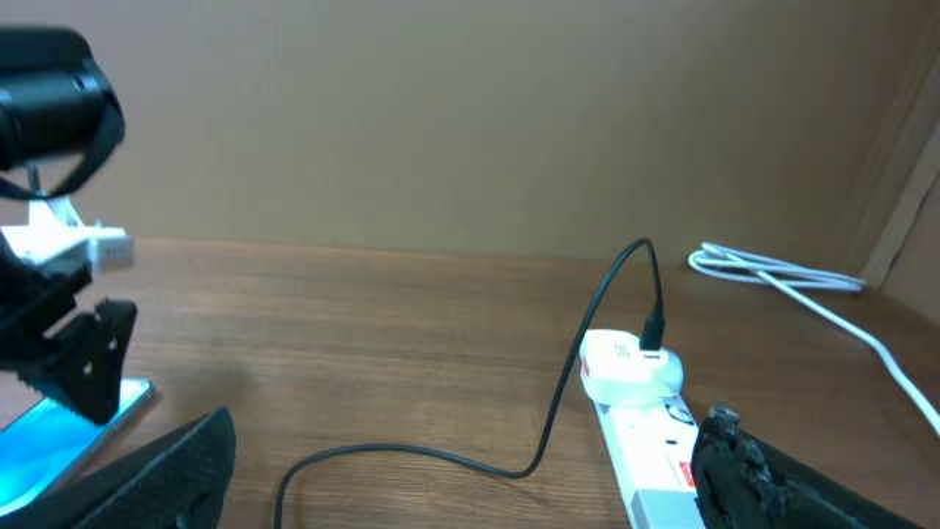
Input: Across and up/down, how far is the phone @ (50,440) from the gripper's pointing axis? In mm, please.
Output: left by 274 millimetres / down by 164 millimetres
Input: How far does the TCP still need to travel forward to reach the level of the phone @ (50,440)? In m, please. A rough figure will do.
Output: 0.16 metres
